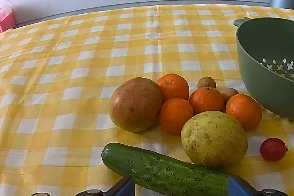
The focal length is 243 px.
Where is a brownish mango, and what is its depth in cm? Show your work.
Location: (135, 105)
Edge pixels: (126, 130), (144, 77)
Apparent span = √((144 − 126)² + (130 − 77)²) = 56 px
Real span ≈ 6.4 cm
Depth = focal length × real span ÷ apparent span = 243 × 6.4 ÷ 56 = 27.8 cm
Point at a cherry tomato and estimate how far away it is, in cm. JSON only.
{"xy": [273, 149], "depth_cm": 26.1}
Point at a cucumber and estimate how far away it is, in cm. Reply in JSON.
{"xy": [170, 175], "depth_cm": 22.1}
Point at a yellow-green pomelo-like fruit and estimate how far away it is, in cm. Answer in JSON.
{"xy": [214, 144], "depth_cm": 22.2}
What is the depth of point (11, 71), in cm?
39.3
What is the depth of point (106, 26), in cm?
49.8
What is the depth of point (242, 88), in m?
0.357
